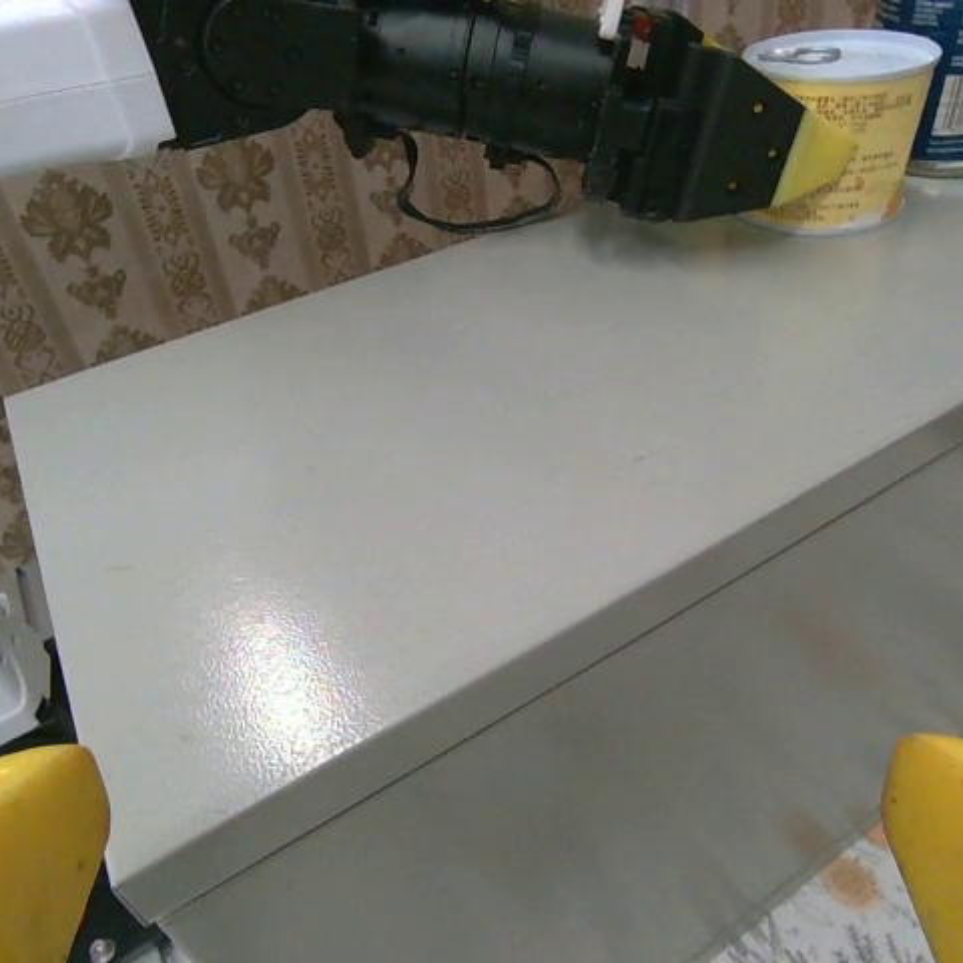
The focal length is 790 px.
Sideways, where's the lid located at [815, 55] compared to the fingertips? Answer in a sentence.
To line the gripper up with the lid located at [815, 55], it needs to move 13.7 centimetres to the right.
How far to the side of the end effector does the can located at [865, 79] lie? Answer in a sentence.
Laterally, the can located at [865, 79] lies away from the gripper tips by 14.4 centimetres to the right.
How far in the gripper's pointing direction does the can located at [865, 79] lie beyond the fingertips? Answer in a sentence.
Looking down the gripper's axis, the fingertips are behind the can located at [865, 79] by 25.7 centimetres.
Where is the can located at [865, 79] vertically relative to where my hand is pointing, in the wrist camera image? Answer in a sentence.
In gripper coordinates, the vertical delta from the gripper's pointing axis to the can located at [865, 79] is 8.5 centimetres up.
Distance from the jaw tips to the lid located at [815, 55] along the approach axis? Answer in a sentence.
Counting only the direction the gripper points, the lid located at [815, 55] is ahead of the jaw tips by 29.3 centimetres.
